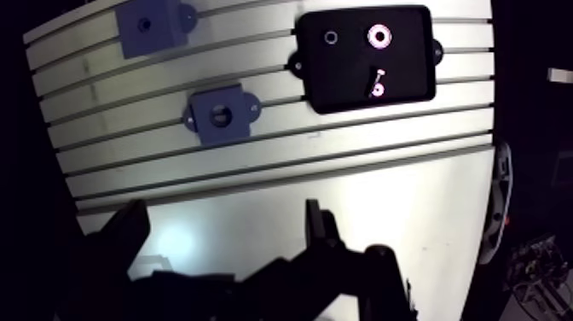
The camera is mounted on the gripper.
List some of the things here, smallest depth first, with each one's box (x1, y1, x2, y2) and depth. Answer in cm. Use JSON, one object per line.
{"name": "blue plastic block", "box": [115, 0, 197, 59], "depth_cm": 36.8}
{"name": "white ring", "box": [368, 24, 392, 50], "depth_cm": 43.5}
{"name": "blue plastic block", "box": [183, 85, 261, 145], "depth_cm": 47.9}

